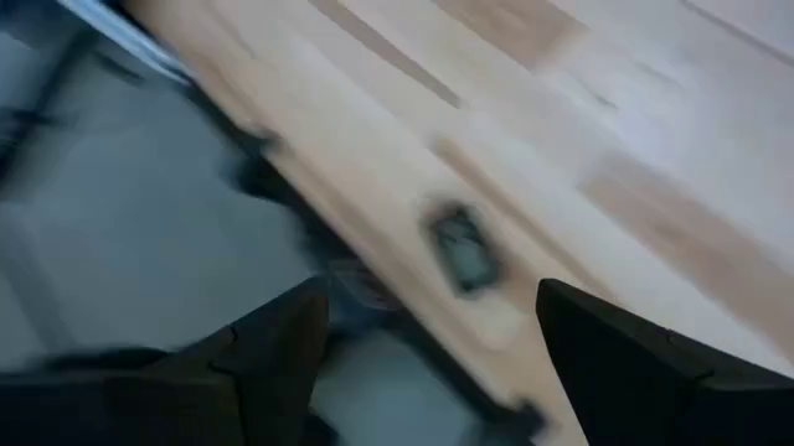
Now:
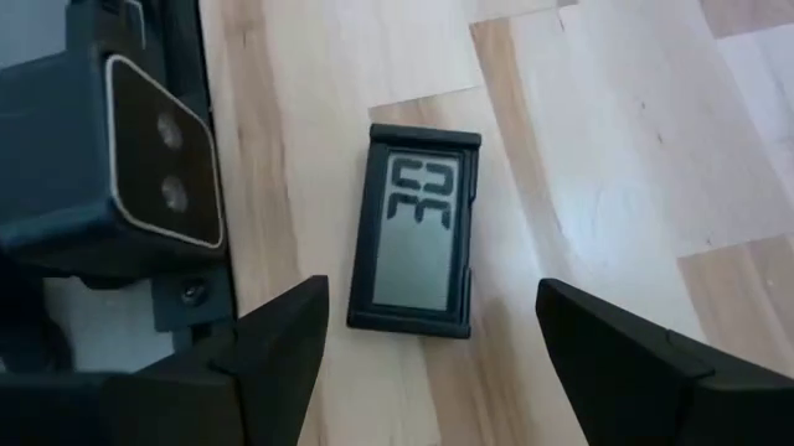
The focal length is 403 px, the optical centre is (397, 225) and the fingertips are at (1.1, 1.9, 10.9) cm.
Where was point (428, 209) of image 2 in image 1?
[460, 239]
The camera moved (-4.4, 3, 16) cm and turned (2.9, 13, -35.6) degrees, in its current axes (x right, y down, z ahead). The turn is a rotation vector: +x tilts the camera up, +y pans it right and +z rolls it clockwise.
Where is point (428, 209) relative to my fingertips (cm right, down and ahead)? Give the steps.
In image 1: (460, 239)
Lens distortion: small
Without the rotation = (460, 239) rotated by (-2.9, -13, 35.6) degrees = (348, 265)
Shift in x = 348 - 428 = -80 px
Pixels from centre = 348 - 397 = -49 px
Depth = (focal length * move right - pixels from centre * move ahead) / shift = (403 * (-4.4) - (-49) * 16) / (-80) = (-1773.2 - (-784)) / (-80) = -989.2 / (-80) = 12.4 cm
Right of the camera = (x - centre x) * depth / focal length = (428 - 397) * 12.4 / 403 = 1.0 cm
Down from the camera = (y - centre y) * depth / focal length = (209 - 225) * 12.4 / 403 = -0.5 cm
Offset = (right, down, depth) - fingertips = (1.0, -0.5, 12.4) - (1.1, 1.9, 10.9) = (-0.1, -2.4, 1.5) cm
Between the fingers? no
